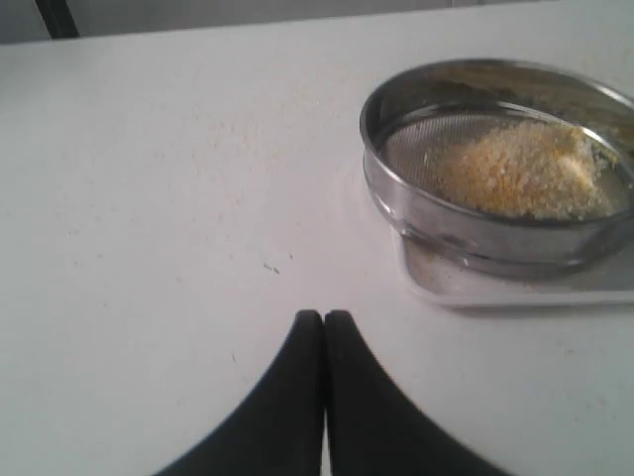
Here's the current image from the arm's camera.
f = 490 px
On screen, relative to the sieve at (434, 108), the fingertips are lower.
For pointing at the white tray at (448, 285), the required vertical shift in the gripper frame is down.
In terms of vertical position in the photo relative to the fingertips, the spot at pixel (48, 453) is further down.
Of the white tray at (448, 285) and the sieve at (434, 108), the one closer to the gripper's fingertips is the white tray.
